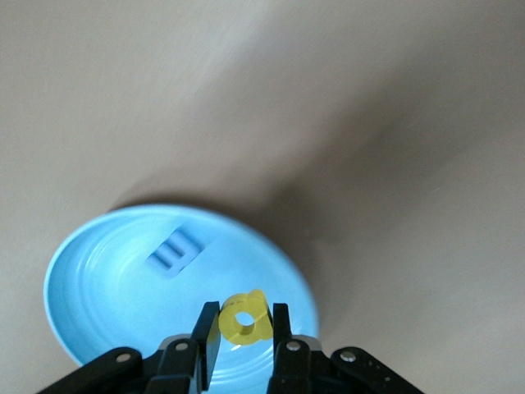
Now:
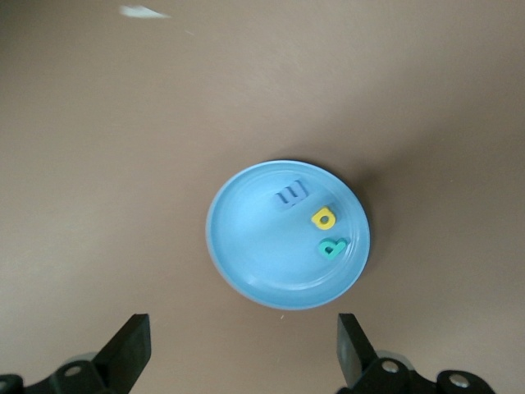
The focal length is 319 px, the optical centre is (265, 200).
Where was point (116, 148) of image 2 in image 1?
out of view
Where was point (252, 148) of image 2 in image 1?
[91, 186]
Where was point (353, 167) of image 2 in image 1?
[267, 192]
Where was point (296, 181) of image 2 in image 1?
[176, 231]
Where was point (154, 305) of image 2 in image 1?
out of view
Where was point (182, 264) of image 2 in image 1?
[52, 365]
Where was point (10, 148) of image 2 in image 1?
out of view
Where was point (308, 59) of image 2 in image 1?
[134, 8]
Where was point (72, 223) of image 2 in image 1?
out of view
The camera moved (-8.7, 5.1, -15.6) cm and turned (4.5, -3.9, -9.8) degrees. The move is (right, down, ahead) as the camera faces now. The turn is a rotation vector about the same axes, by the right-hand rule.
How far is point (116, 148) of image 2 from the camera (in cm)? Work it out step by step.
Same point in image 1: out of view, so can't triangulate
Estimated depth ~ 41.3 cm
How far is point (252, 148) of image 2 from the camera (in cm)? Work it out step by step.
Same point in image 1: (91, 186)
Lens distortion: small
With the camera's turn undone = (91, 186) rotated by (-4.5, 3.9, 9.8) degrees = (121, 184)
Shift in x = 121 - 252 = -131 px
Pixels from centre = 121 - 265 = -144 px
Depth = (focal length * move right - pixels from centre * move ahead) / shift = (319 * (-8.7) - (-144) * (-15.6)) / (-131) = (-2775.3 - 2246.4) / (-131) = -5021.7 / (-131) = 38.3 cm
